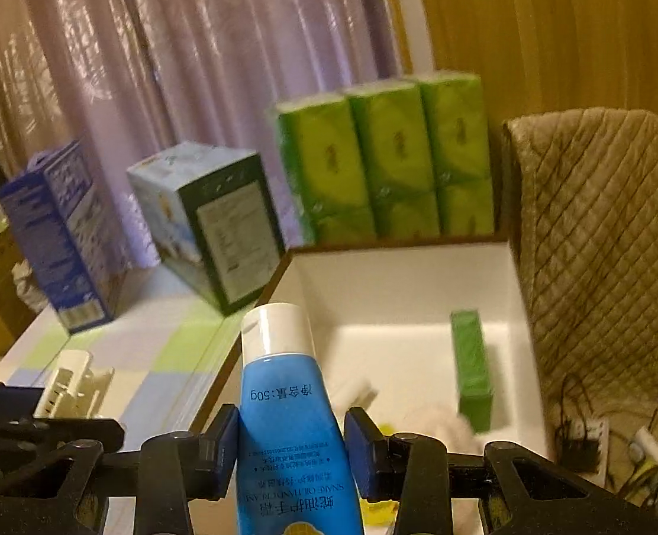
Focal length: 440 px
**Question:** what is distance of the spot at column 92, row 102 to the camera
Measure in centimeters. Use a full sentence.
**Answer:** Looking through the camera, the spot at column 92, row 102 is about 134.3 centimetres away.

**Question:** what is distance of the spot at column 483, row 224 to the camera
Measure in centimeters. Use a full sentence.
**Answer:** Looking through the camera, the spot at column 483, row 224 is about 54.5 centimetres away.

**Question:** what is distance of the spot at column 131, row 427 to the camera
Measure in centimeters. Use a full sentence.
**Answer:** Looking through the camera, the spot at column 131, row 427 is about 43.9 centimetres away.

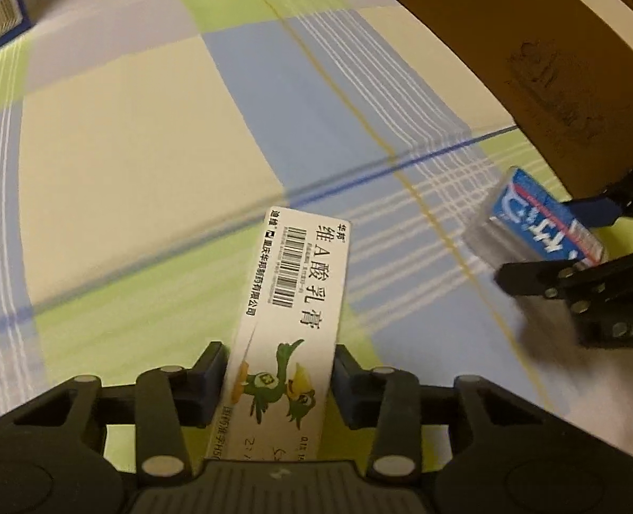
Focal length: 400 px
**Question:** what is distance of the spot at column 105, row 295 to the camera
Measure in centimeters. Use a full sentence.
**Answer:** Looking through the camera, the spot at column 105, row 295 is about 16.0 centimetres away.

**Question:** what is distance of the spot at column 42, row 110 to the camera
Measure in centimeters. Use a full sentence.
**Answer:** Looking through the camera, the spot at column 42, row 110 is about 20.0 centimetres away.

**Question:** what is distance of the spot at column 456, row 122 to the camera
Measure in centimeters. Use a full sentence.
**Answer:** Looking through the camera, the spot at column 456, row 122 is about 24.7 centimetres away.

